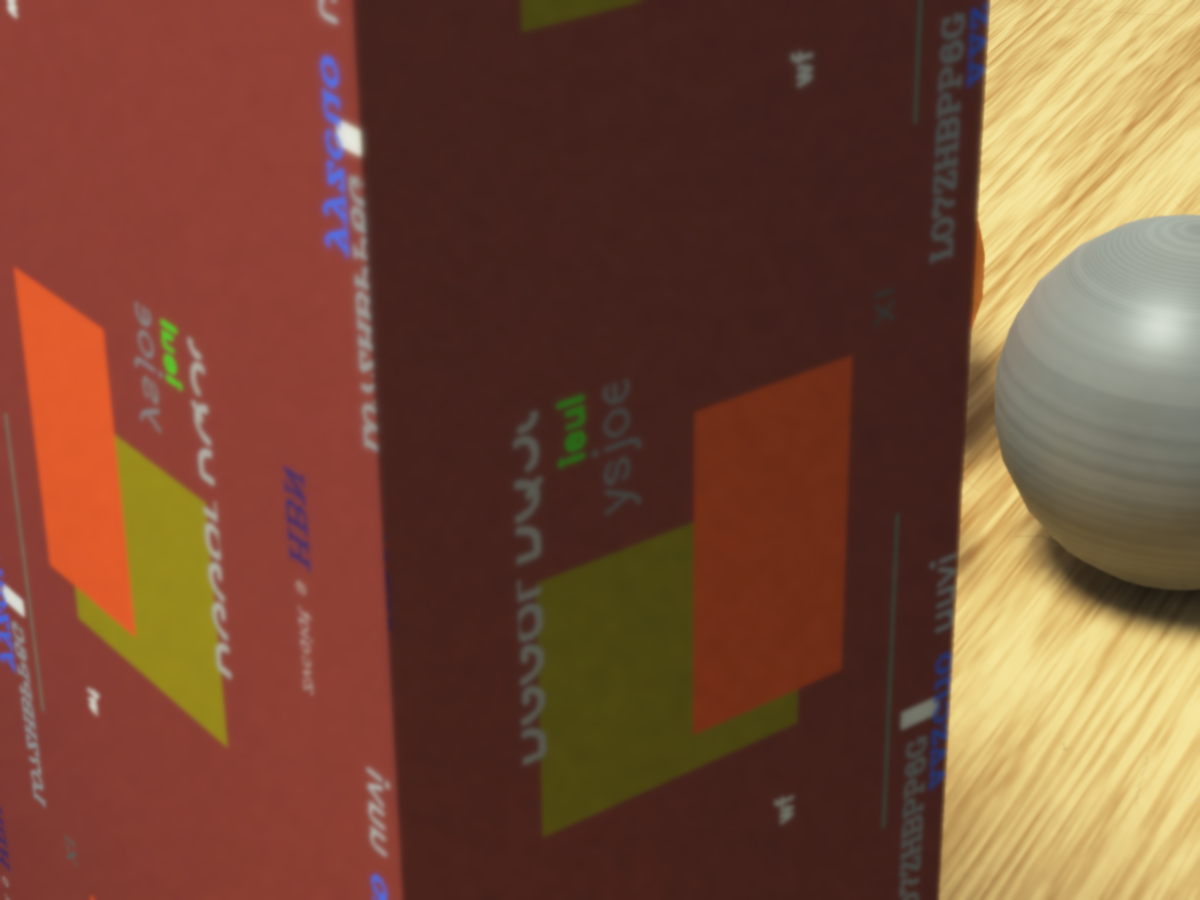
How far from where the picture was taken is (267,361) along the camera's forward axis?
0.729ft

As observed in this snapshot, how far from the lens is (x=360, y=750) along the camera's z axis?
0.753ft

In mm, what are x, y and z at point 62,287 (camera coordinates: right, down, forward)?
(-49, -15, 252)

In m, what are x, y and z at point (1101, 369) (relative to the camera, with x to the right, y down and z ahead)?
(0.072, -0.012, 0.392)

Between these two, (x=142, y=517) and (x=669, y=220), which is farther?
(x=142, y=517)

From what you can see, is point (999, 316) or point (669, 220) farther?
point (999, 316)

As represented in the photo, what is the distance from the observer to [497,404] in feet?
0.713

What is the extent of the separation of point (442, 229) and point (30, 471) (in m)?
0.081

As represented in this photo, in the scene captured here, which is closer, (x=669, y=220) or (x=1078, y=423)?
(x=669, y=220)

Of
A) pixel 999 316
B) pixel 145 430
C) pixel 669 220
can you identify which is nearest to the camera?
pixel 669 220

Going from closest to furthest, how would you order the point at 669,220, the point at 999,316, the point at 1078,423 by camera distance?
the point at 669,220
the point at 1078,423
the point at 999,316

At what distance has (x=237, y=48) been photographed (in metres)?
0.211

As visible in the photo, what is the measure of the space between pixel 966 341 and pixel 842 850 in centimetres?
5.3

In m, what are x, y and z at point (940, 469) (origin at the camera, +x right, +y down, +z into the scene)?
(0.032, 0.002, 0.254)

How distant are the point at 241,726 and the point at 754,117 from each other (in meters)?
0.073

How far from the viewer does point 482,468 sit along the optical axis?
0.718 feet

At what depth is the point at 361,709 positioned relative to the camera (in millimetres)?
227

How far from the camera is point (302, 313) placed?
215 mm

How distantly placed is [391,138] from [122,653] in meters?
0.084

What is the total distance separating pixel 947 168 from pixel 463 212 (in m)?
0.052

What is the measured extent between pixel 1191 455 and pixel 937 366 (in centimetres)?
15.0

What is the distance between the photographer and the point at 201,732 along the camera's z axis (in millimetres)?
256

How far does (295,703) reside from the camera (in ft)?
0.779
